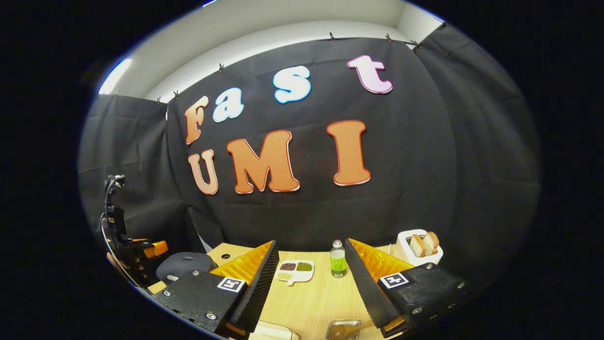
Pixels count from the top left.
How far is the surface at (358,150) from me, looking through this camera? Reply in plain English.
The depth is 655 mm.
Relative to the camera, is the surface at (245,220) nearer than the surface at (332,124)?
No
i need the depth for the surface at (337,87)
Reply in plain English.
About 651 mm.
